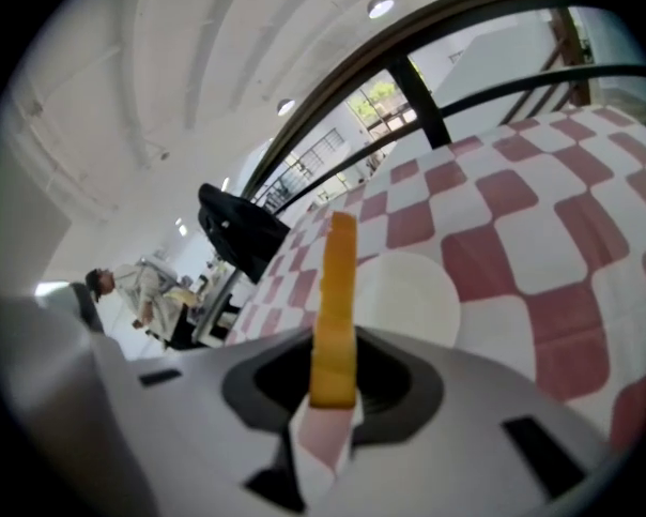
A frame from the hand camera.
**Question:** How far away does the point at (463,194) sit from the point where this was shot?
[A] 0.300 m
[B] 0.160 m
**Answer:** [B]

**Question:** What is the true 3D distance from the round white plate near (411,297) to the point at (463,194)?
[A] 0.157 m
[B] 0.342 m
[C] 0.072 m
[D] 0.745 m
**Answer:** [A]

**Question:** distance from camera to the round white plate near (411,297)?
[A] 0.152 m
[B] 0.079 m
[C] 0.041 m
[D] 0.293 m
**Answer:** [A]

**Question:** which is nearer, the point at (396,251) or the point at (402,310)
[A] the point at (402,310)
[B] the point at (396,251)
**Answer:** [A]

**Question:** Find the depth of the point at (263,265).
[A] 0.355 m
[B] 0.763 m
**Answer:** [B]

